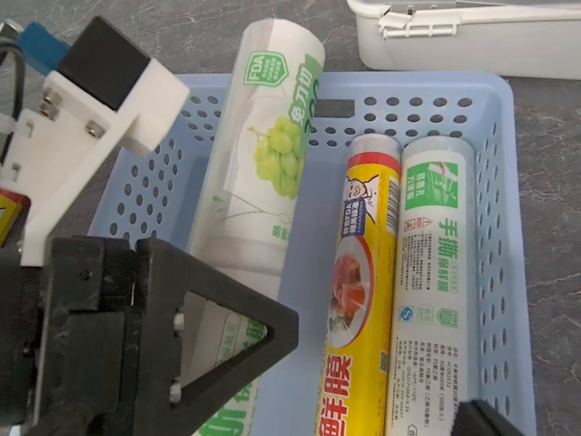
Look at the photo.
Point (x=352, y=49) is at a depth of 39.6 cm.
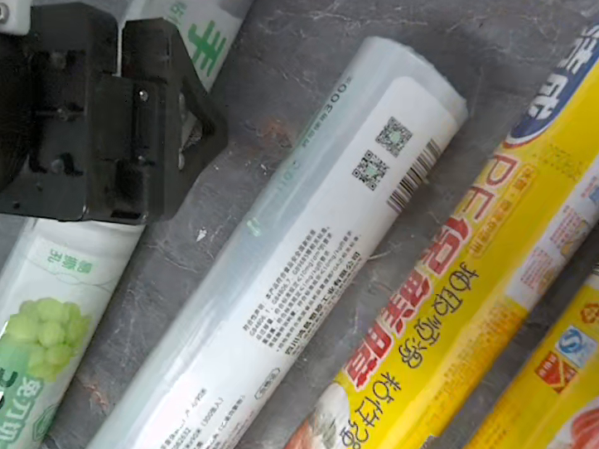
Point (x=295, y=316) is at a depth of 20.4 cm.
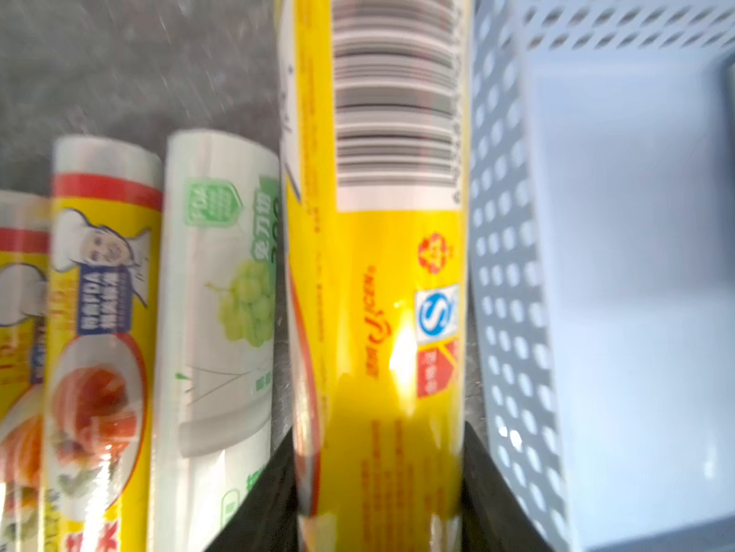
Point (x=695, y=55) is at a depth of 19.0 cm.
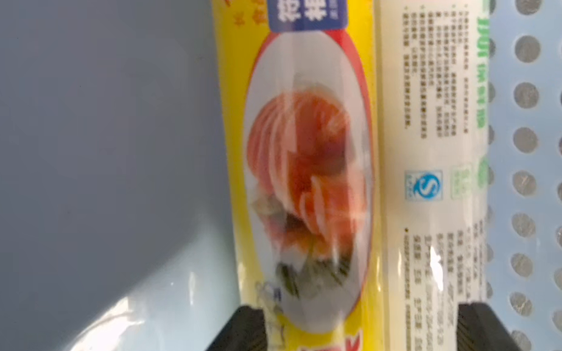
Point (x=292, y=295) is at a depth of 11.1 cm.
